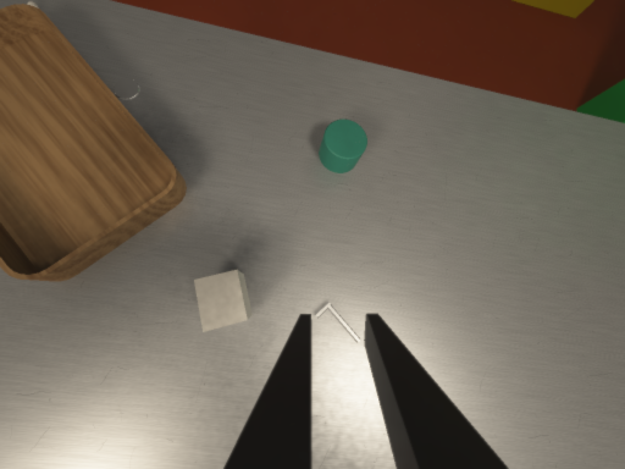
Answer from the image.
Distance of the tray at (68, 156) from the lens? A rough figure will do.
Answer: About 245 mm
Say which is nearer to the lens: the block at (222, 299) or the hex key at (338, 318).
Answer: The block
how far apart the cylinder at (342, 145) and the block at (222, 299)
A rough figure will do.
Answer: About 173 mm
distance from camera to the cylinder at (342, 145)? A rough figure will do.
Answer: About 255 mm
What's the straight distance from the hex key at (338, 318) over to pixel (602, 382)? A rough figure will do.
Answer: About 286 mm
